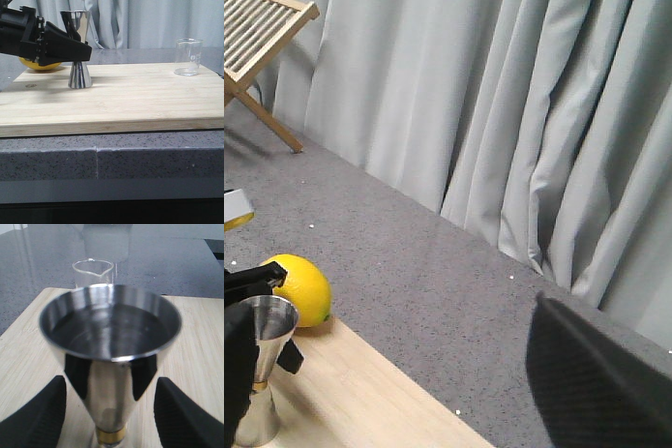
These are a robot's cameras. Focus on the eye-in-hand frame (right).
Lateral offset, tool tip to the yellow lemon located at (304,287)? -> Roughly 88 mm to the left for the yellow lemon located at (304,287).
